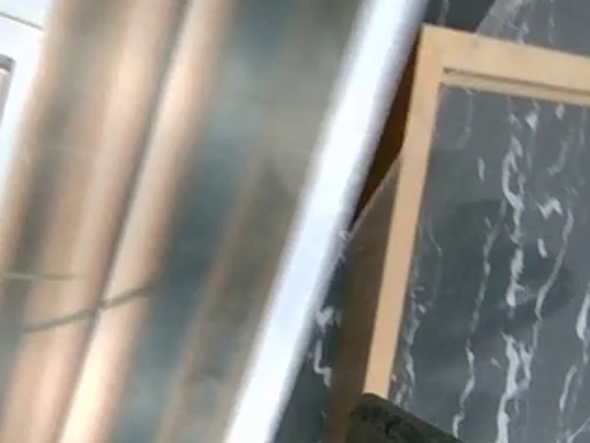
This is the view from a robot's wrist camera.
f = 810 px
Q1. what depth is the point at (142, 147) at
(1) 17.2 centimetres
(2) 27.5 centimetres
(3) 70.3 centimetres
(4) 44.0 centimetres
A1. 2

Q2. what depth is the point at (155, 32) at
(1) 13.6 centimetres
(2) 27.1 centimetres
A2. 2

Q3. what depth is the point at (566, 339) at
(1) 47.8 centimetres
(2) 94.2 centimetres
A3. 1

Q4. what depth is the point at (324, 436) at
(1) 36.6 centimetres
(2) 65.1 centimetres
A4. 1

